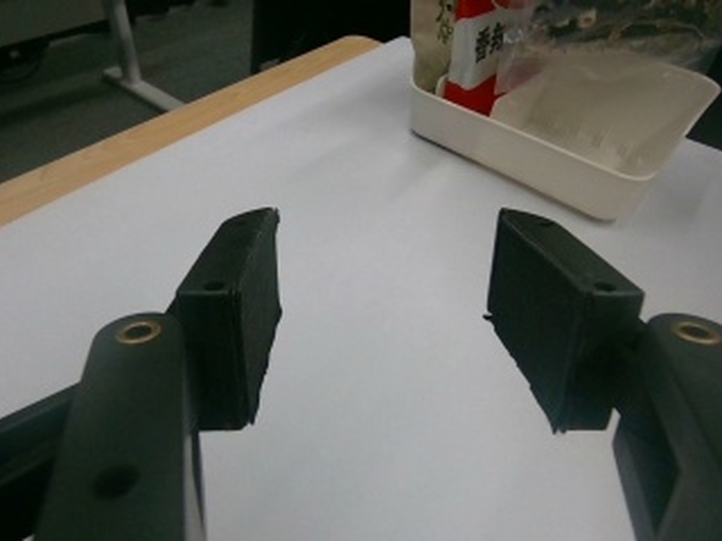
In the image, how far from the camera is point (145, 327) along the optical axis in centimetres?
7.6

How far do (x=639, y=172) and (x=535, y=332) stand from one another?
44.0cm

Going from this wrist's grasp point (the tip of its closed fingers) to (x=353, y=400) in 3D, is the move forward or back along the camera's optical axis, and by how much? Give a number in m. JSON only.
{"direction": "forward", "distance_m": 0.168}

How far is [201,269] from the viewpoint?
8.5 cm

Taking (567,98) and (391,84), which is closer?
(567,98)

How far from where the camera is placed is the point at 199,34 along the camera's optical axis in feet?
7.195

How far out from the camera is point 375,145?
466mm

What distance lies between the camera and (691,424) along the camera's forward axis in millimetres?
59

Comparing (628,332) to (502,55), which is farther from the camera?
(502,55)

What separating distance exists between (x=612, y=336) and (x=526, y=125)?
18.92 inches

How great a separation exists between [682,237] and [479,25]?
246mm

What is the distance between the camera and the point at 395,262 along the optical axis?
1.170ft

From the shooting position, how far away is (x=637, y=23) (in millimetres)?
369

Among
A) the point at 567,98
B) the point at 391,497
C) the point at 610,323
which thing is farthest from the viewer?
the point at 567,98

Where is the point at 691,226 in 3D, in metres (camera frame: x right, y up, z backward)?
(0.289, 0.039, -0.430)

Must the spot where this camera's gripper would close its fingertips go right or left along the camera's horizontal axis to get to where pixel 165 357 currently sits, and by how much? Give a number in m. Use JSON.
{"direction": "left", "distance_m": 0.031}

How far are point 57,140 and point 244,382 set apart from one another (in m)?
1.781

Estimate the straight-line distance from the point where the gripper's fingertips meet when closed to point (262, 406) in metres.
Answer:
0.186

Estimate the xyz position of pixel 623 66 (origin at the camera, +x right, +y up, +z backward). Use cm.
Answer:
(21.6, 16.8, -40.3)

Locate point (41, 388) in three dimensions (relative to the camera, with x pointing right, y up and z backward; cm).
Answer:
(-17.1, -6.4, -25.8)

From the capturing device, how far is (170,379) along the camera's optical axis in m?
0.065

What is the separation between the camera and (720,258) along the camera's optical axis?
403 millimetres

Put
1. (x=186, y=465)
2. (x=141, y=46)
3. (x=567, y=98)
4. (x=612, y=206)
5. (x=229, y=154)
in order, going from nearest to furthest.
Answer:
(x=186, y=465) → (x=612, y=206) → (x=229, y=154) → (x=567, y=98) → (x=141, y=46)

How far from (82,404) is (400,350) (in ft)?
0.826

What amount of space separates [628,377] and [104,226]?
1.173 ft

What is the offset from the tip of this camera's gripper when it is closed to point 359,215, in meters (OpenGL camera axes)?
(-0.004, 0.039, -0.283)

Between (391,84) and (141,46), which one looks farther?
(141,46)
